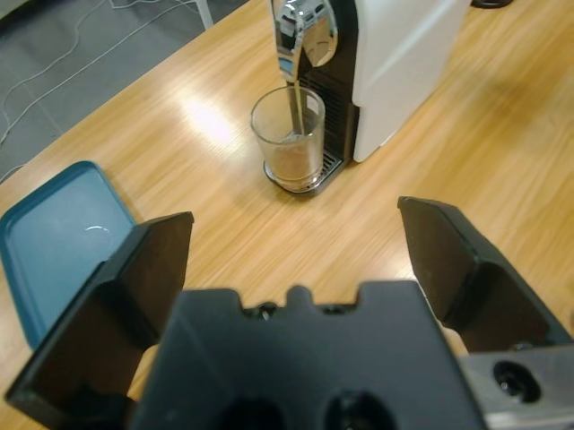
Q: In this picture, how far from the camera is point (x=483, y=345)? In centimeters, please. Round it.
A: 8 centimeters
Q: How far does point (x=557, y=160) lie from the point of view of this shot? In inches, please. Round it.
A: 13 inches
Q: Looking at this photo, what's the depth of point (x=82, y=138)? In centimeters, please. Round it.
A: 42 centimeters
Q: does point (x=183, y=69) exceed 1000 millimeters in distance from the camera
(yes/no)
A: No
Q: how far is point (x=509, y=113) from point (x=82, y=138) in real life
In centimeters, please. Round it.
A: 64 centimeters
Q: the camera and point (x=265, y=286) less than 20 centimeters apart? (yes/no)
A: No
